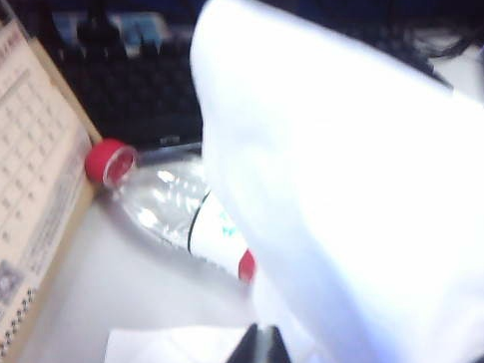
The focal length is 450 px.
### whats the distance gripper tips -> the desk calendar at 20,191
Answer in a sentence.
Measured at the fingertips, my distance to the desk calendar at 20,191 is 223mm.

### With 70mm more along my pointing direction, would I still be short of the flat white sheet at 169,355?
Yes.

### How far left or right should I steer the arm to line up with the flat white sheet at 169,355? Answer in a sentence.
Relative to the jaws, the side-to-side position of the flat white sheet at 169,355 is 73mm to the left.

